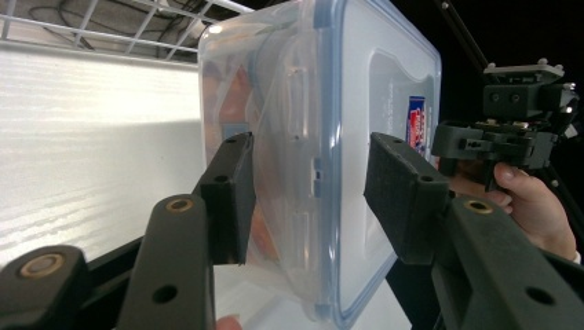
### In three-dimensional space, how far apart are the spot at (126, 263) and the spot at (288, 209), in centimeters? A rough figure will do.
7 cm

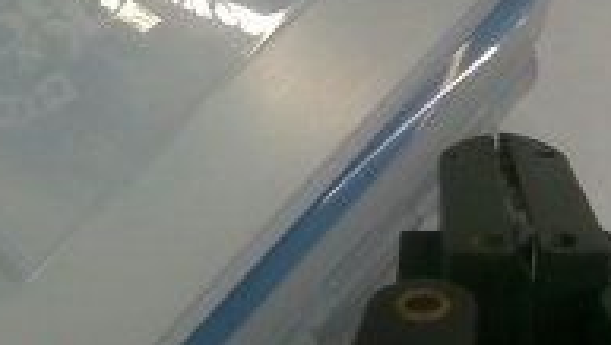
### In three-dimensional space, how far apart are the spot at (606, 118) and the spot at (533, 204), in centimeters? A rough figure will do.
9 cm

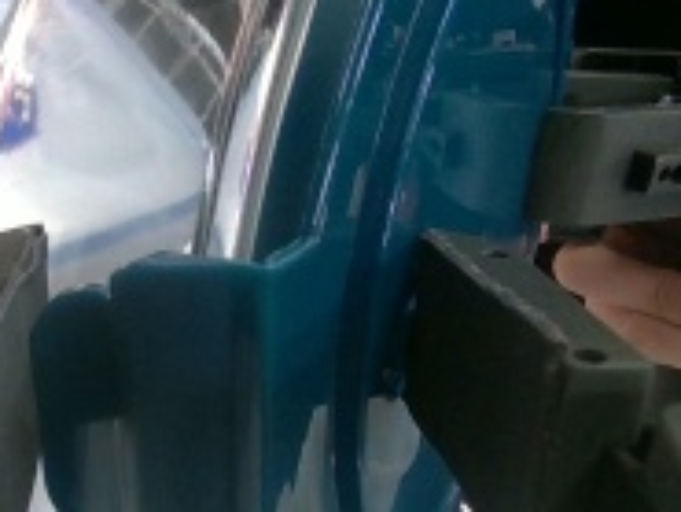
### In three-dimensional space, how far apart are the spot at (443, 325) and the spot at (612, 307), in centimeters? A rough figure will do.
16 cm

